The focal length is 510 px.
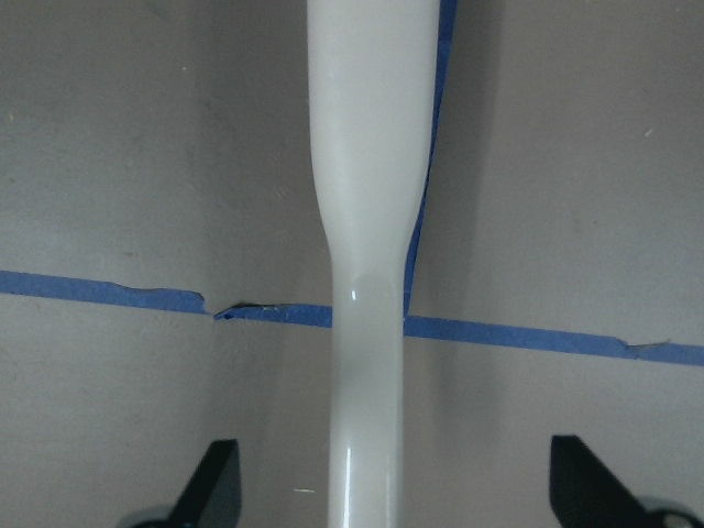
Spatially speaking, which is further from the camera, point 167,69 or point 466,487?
point 466,487

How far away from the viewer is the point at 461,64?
0.20 m

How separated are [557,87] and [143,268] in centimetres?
18.6

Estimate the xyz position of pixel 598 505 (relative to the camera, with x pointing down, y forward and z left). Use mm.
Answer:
(56, 116, -55)

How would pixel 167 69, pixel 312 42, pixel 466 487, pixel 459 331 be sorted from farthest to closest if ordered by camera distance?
pixel 466 487 > pixel 459 331 > pixel 167 69 > pixel 312 42

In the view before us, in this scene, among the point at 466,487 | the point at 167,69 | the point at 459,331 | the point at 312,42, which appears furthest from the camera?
the point at 466,487

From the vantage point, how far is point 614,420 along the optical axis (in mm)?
243

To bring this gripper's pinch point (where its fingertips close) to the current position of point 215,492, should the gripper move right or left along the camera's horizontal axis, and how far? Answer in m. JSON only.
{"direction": "left", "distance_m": 0.045}

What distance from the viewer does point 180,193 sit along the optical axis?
0.21 metres

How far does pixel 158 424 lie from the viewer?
0.23 m

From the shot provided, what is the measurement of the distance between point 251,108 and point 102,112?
2.29 inches

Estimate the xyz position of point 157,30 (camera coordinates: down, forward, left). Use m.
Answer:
(-0.088, 0.193, 0.076)

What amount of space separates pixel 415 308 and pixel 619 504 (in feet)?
0.40

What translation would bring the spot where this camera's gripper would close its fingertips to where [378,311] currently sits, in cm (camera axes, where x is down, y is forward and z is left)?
(-4.4, 0.2, 0.4)

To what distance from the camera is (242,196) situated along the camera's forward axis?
21.0cm

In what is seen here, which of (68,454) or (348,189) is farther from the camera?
(68,454)

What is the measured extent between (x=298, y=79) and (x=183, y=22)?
4.8cm

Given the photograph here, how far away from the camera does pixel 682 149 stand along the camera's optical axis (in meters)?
0.21

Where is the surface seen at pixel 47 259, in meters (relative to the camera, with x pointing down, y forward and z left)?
(-0.001, 0.213, 0.130)

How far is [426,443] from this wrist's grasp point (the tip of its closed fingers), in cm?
9.0

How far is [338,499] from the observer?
0.509 ft

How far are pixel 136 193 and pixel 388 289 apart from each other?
116 mm

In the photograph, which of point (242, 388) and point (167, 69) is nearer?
point (167, 69)

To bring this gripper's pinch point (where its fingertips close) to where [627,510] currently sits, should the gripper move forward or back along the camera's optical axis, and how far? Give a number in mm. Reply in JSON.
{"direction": "back", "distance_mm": 50}

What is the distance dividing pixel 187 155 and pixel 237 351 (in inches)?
3.42

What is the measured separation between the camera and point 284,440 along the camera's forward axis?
23.9 centimetres

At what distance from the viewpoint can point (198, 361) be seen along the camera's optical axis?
227mm
